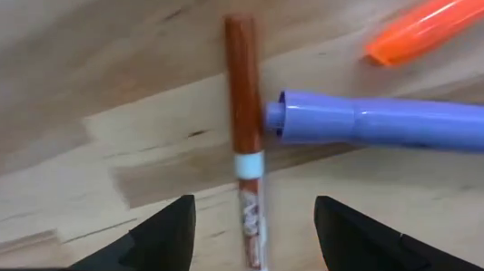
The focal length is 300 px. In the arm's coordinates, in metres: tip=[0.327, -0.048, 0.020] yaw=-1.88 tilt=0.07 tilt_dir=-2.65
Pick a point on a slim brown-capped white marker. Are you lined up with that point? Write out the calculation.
Slim brown-capped white marker: at (246, 203)
Where the gripper would land: (256, 195)
Offset right in the image ≈ -0.004 m
Offset up in the image ≈ -0.003 m
Image right, in the arm's axes = (cos(yaw), sin(yaw)) = (cos(-1.88), sin(-1.88)) = (-0.304, -0.953)
Image up, in the arm's axes = (-sin(yaw), cos(yaw)) = (0.953, -0.304)
Move = offset right × image right + offset up × image up = -0.004 × (-0.304, -0.953) + (-0.003) × (0.953, -0.304) = (-0.002, 0.005) m
Target = tip + move = (0.327, -0.048) + (-0.002, 0.005) = (0.325, -0.043) m
Distance to move = √((-0.002)² + 0.005²) = 0.005 m
Lined up (within 0.02 m)? 0.005 < 0.02, so yes
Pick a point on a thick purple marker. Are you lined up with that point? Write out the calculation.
Thick purple marker: at (395, 124)
Where the gripper would land: (256, 195)
Offset right in the image ≈ 0.045 m
Offset up in the image ≈ 0.032 m
Image right, in the arm's axes = (cos(yaw), sin(yaw)) = (cos(-1.88), sin(-1.88)) = (-0.304, -0.953)
Image up, in the arm's axes = (-sin(yaw), cos(yaw)) = (0.953, -0.304)
Move = offset right × image right + offset up × image up = 0.045 × (-0.304, -0.953) + 0.032 × (0.953, -0.304) = (0.017, -0.053) m
Target = tip + move = (0.327, -0.048) + (0.017, -0.053) = (0.344, -0.101) m
Distance to move = √(0.017² + (-0.053)²) = 0.056 m
Lined up (within 0.02 m)? 0.056 ≥ 0.02, so no
